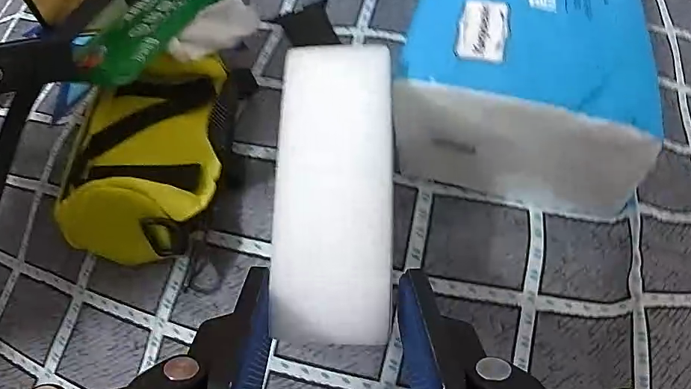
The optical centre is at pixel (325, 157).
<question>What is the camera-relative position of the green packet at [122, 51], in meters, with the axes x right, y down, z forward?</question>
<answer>(-0.095, -0.050, 0.183)</answer>
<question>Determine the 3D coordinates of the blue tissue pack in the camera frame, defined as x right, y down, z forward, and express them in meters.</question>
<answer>(0.054, -0.023, 0.123)</answer>
